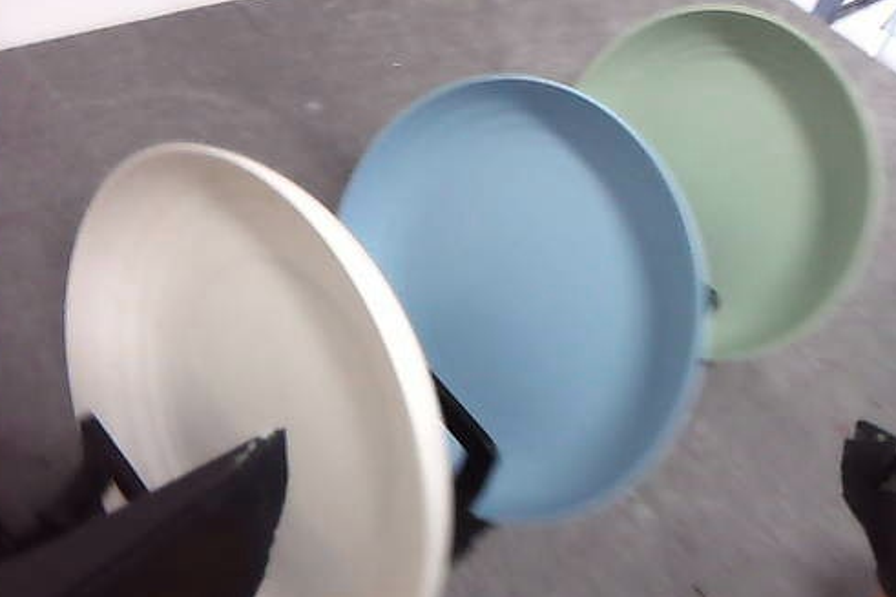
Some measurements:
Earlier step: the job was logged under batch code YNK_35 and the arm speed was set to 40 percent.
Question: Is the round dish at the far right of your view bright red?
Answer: No, the round dish at the far right is green.

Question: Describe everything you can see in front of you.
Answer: Three round, shallow dishes stand tilted up on their edges in a row: a cream one in front, a blue one in the middle and a green one at the back. Behind them is a grey surface, and dark gripper parts show at the lower edges of the view. The image is somewhat blurry.

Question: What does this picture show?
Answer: It shows a cream, a blue and a green round dish standing on edge in a row over a grey surface, with black gripper parts in the foreground.

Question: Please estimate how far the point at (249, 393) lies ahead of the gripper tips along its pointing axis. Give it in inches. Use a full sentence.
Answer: In the gripper's forward direction, the gap from the tips to the point at (249, 393) measures 7.4 inches.

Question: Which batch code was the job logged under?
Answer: YNK_35

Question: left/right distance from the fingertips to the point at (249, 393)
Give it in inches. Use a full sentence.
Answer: The lateral shift required before the jaws line up with the point at (249, 393) is 5.0 inches to the left.

